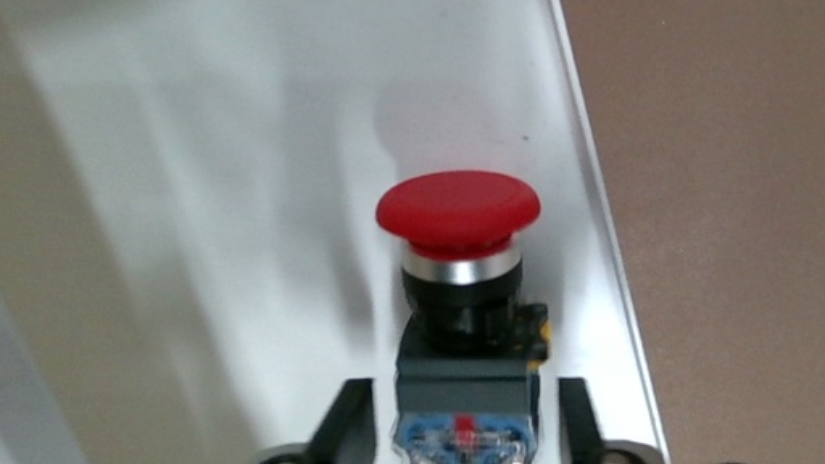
(1) Can you estimate how long the red button near column 456, row 215 is?
a) 0.8 cm
b) 1.7 cm
c) 8.0 cm
d) 3.7 cm
Solution: d) 3.7 cm
